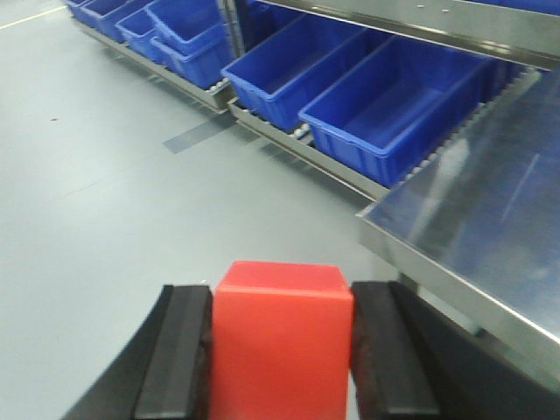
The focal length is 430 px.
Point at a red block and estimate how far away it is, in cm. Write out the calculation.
Position in the image: (283, 315)
Edge pixels: (214, 340), (350, 344)
Size in the image = √((350 − 214)² + (344 − 340)²) = 136 px
True size ≈ 3.4 cm
Depth = focal length × true size / size in the image = 430 × 3.4 / 136 = 10.8 cm
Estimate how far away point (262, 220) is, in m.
1.479
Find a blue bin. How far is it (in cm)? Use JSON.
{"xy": [391, 109], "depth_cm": 141.5}
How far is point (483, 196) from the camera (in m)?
0.474
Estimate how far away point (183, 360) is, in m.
0.088
